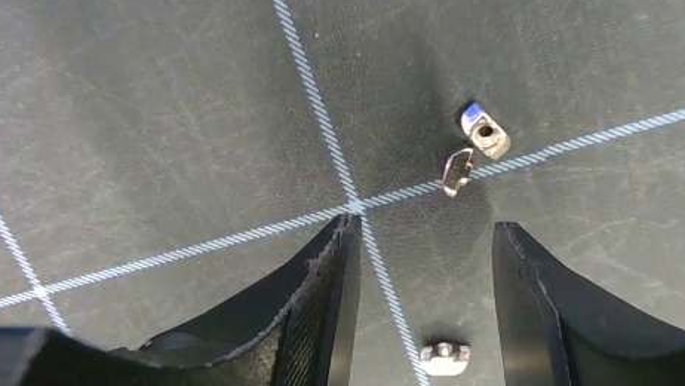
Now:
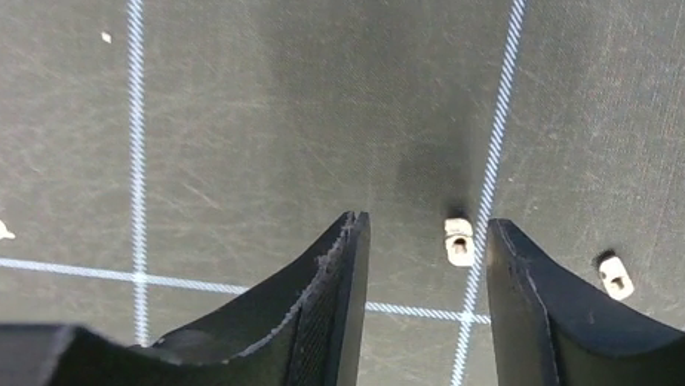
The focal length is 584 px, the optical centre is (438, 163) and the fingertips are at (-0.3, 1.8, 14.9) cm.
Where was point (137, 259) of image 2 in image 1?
[27, 274]
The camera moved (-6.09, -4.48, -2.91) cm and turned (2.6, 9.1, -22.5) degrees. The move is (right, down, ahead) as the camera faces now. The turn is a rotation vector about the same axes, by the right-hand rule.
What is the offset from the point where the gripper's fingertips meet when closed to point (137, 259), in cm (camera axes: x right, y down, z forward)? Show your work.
Same point in image 1: (27, 274)
Lens distortion: small
Corrected for the turn = (27, 274) rotated by (-2.6, -9.1, 22.5) degrees = (-150, 108)
Shift in x = -150 − 137 = -287 px
Pixels from centre = -150 − 438 = -588 px
Depth = (focal length × move right − pixels from centre × move ahead) ÷ shift = (584 × (-6.09) − (-588) × (-2.91)) ÷ (-287) = (-3556.56 − 1711.08) ÷ (-287) = -5267.64 ÷ (-287) = 18.4 cm
Right of the camera = (x − centre x) × depth ÷ focal length = (137 − 438) × 18.4 ÷ 584 = -9.5 cm
Down from the camera = (y − centre y) × depth ÷ focal length = (259 − 163) × 18.4 ÷ 584 = 3.0 cm
Offset = (right, down, depth) − fingertips = (-9.5, 3.0, 18.4) − (-0.3, 1.8, 14.9) = (-9.2, 1.2, 3.5) cm
Between the fingers? no
